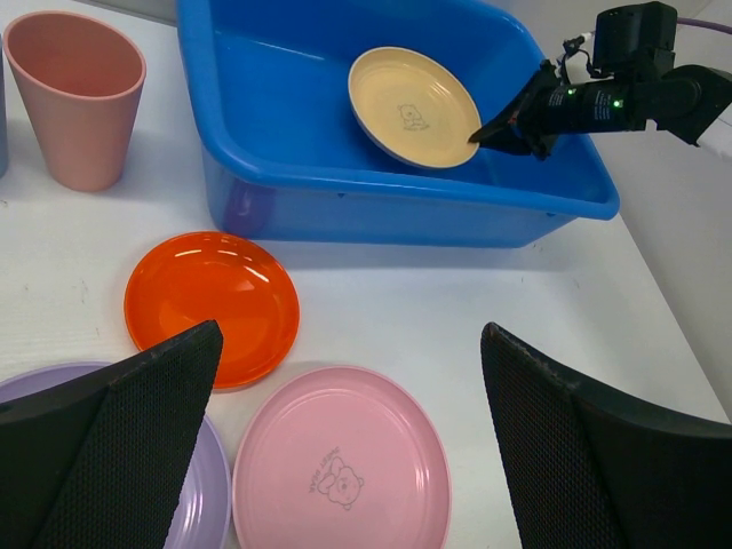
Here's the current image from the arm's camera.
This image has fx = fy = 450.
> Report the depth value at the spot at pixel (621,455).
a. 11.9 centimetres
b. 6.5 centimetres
b.
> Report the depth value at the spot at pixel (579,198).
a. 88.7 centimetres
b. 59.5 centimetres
b.
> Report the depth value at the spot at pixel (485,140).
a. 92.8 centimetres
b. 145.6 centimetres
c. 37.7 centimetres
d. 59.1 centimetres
d.
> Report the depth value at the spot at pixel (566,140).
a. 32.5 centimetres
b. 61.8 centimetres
b.
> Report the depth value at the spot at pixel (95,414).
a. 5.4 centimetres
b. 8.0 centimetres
b.
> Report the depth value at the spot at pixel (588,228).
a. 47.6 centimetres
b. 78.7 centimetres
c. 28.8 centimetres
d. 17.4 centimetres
b.
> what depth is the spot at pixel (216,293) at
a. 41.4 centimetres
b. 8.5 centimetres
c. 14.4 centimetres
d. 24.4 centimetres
a.
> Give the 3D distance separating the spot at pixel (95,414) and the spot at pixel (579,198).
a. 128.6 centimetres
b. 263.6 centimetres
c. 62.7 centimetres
c.
